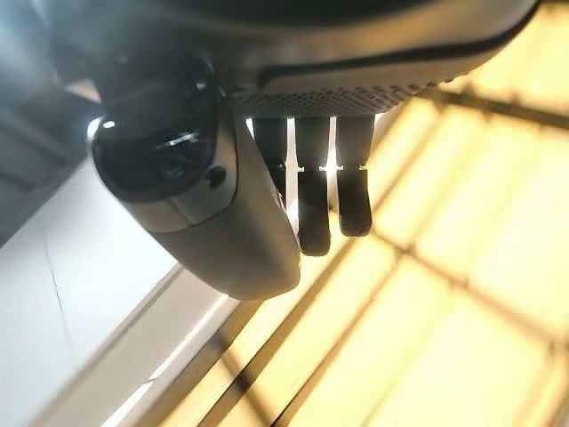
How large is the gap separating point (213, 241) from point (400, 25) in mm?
55

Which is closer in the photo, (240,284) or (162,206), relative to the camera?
(162,206)

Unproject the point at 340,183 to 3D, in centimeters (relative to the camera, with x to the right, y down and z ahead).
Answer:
(3.0, -2.0, 14.1)

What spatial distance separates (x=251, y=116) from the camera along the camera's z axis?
81 mm

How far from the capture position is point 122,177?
0.051 metres

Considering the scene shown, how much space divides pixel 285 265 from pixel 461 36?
69mm

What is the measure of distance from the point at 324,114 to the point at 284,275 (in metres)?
0.057

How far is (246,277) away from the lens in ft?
0.263

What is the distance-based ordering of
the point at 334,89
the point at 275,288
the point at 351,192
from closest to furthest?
the point at 334,89
the point at 275,288
the point at 351,192

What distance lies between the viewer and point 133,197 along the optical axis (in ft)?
0.168

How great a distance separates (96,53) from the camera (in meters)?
0.044

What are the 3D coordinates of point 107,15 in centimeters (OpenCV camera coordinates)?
(-2.6, -3.1, 3.9)

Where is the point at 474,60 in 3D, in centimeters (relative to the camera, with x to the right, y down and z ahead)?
(3.7, -3.1, 5.2)

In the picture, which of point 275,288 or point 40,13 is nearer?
point 40,13

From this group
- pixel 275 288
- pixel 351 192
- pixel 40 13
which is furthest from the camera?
pixel 351 192

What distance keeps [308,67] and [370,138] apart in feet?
0.302

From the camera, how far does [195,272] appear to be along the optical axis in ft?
0.249

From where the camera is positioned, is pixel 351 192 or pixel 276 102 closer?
pixel 276 102

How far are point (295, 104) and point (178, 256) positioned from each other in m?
0.053

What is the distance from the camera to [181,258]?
7.0cm

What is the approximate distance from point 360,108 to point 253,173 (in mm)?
47

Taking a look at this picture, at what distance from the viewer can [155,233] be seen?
0.197 feet

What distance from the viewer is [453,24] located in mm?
44
